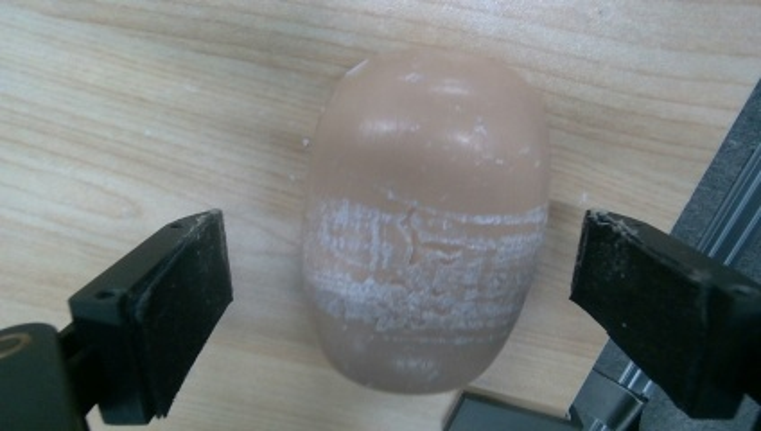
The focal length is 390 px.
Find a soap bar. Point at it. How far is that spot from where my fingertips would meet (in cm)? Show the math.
Where the fingertips would meet: at (410, 238), depth ≈ 11.2 cm
Soap bar: at (426, 225), depth ≈ 7.9 cm
Forward = object depth - fingertip depth = 7.9 - 11.2 = -3.3 cm
Right of the fingertips ≈ 0.1 cm
Down from the fingertips ≈ -0.4 cm
Straight-line distance = sqrt(forward^2 + right^2 + down^2) = sqrt((-3.3)^2 + 0.1^2 + (-0.4)^2) = 3.3 cm
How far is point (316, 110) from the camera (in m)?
0.102
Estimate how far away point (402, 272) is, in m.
0.082
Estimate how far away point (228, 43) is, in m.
0.096
